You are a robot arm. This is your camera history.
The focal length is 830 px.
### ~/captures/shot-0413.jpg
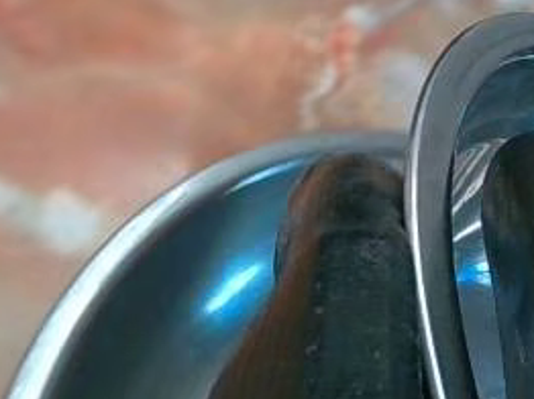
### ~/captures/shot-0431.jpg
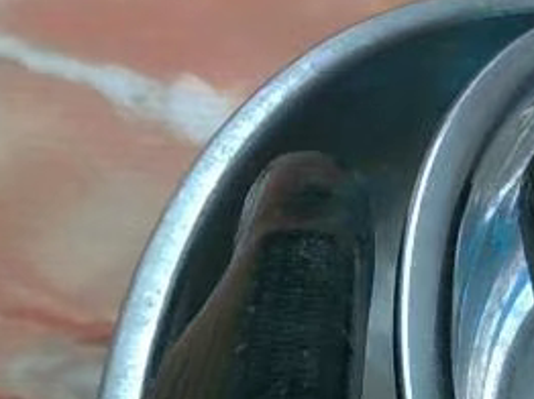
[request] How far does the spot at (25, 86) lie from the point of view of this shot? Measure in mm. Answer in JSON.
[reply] {"result_mm": 163}
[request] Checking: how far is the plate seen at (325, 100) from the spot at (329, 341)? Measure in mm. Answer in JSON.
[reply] {"result_mm": 90}
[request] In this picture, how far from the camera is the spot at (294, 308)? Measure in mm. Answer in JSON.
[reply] {"result_mm": 69}
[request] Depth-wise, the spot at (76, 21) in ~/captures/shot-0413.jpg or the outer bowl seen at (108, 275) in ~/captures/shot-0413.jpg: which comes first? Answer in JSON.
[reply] {"result": "outer bowl seen at (108, 275) in ~/captures/shot-0413.jpg"}
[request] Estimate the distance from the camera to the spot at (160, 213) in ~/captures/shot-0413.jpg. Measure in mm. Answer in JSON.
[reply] {"result_mm": 176}
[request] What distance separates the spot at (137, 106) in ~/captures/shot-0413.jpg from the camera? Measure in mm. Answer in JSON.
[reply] {"result_mm": 211}
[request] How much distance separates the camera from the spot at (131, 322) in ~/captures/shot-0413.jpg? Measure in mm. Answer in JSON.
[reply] {"result_mm": 158}
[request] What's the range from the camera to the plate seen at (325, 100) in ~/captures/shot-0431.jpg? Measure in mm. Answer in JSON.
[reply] {"result_mm": 152}
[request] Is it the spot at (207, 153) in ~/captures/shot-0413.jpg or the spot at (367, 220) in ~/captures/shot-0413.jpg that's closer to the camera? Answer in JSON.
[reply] {"result": "spot at (367, 220) in ~/captures/shot-0413.jpg"}
